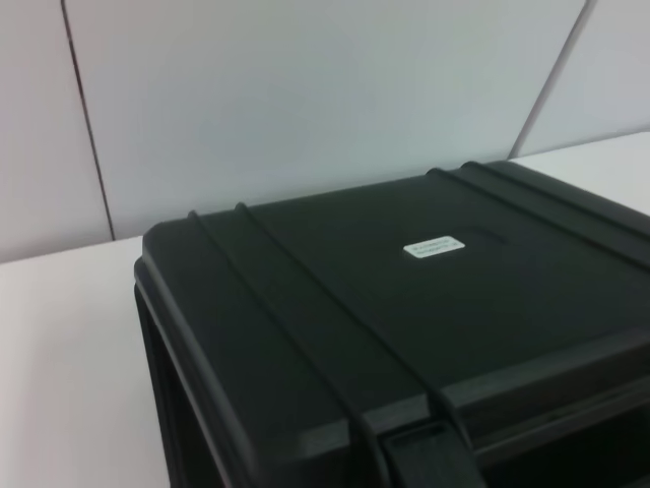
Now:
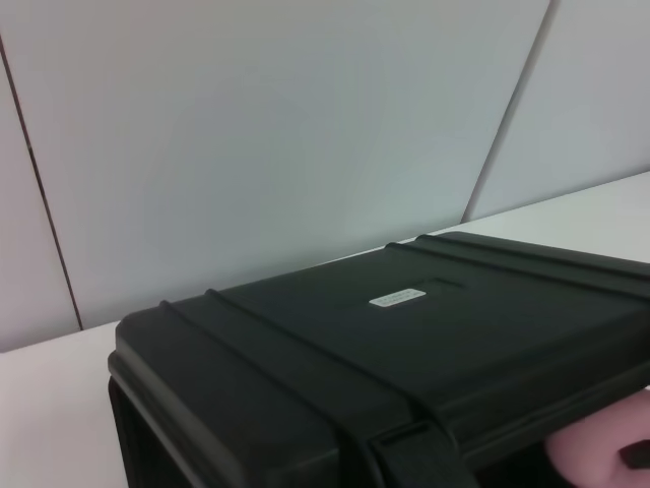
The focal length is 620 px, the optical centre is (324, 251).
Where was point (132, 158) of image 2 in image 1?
[172, 58]
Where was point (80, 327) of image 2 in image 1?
[112, 236]
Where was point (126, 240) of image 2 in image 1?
[162, 149]
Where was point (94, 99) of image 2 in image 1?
out of view
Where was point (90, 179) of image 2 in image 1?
[129, 79]
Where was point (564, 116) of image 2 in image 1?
[629, 48]
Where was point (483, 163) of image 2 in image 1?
[538, 94]
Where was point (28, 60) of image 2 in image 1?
out of view
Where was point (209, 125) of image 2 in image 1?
[254, 28]
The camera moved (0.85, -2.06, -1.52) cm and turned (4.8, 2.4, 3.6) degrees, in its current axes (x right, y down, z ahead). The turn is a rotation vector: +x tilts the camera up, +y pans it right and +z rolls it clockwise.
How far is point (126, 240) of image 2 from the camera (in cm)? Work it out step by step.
Match in image 1: (162, 149)
Lens distortion: small
With the camera's turn undone = (162, 149) rotated by (-4.8, -2.4, -3.6) degrees = (131, 212)
Parallax in y = 212 − 240 = -28 px
Pixels from centre = 212 − 251 = -39 px
Depth = (focal length × move down − pixels from centre × move ahead) / parallax = (620 × (-2.06) − (-39) × (-1.52)) / (-28) = (-1277.2 − 59.28) / (-28) = -1336.48 / (-28) = 47.7 cm
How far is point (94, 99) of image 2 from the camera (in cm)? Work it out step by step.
Match in image 1: out of view, so can't triangulate
Depth by eye ≈ 38.7 cm
